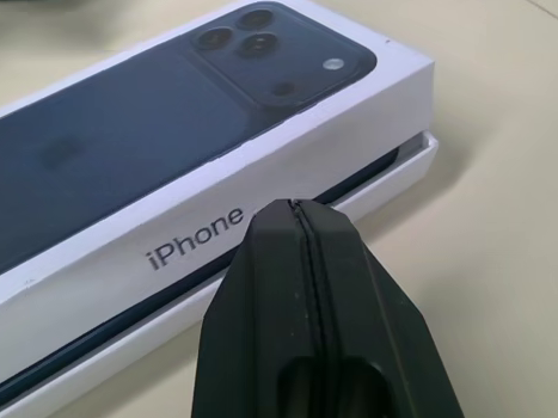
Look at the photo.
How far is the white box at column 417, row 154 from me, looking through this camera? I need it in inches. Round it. 6 in
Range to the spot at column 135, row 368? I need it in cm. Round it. 13 cm
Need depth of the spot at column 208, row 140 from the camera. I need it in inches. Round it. 5 in
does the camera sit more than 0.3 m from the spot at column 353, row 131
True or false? false
